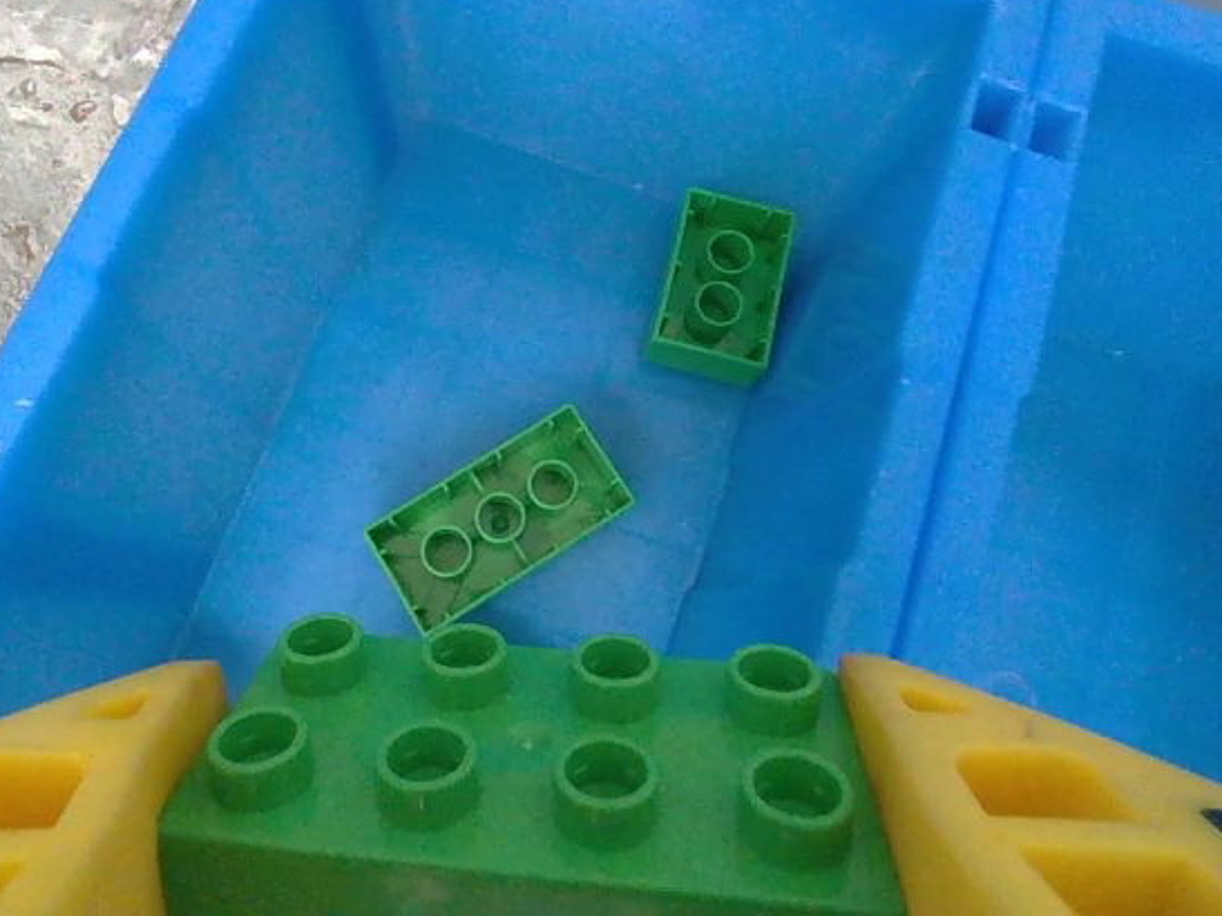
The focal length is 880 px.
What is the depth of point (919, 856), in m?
0.069
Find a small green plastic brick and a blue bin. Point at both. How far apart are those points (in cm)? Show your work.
Small green plastic brick: pixel (479, 530), depth ≈ 22.9 cm
Blue bin: pixel (369, 235), depth ≈ 26.6 cm
Gap across the image ≈ 9.0 cm
Depth gap = 26.6 − 22.9 = 3.7 cm
Straight-line distance = √(gap across the image² + depth gap²) = √(9.0² + 3.7²) = 9.7 cm
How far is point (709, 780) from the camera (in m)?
0.076
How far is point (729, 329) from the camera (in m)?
0.242
